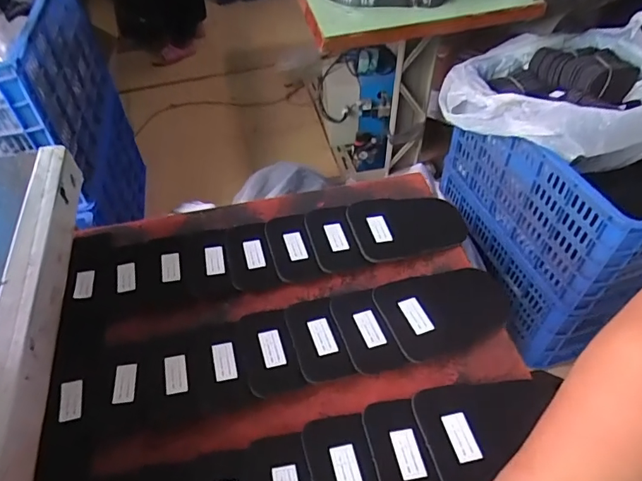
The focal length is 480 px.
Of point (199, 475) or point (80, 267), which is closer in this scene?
point (199, 475)

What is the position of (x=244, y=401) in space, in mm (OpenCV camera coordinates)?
(-74, 154, 455)

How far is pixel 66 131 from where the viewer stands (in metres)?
1.108

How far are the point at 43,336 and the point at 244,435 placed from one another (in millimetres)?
198

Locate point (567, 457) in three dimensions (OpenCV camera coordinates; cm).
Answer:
(17.3, 15.3, 35.0)

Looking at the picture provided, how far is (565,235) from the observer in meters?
1.059

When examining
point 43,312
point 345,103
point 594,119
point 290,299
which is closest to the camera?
point 43,312

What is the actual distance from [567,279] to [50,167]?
1.034 metres

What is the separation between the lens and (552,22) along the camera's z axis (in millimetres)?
1175

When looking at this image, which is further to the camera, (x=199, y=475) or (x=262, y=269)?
(x=262, y=269)

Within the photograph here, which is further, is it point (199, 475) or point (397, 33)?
point (397, 33)

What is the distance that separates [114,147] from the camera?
1.478 m

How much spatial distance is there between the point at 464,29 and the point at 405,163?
62.0cm

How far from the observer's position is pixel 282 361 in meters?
0.476

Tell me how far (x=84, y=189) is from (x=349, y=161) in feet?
2.880

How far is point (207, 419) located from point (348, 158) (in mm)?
1371

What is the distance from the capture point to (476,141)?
1271 mm

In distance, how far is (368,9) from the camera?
3.413 ft

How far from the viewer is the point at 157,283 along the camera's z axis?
543 mm

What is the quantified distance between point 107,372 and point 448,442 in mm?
335

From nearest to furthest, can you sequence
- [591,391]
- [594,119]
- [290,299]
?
[591,391] → [290,299] → [594,119]

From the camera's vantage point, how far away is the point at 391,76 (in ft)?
5.059

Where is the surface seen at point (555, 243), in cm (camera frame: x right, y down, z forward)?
(51.8, 0.8, 110.2)
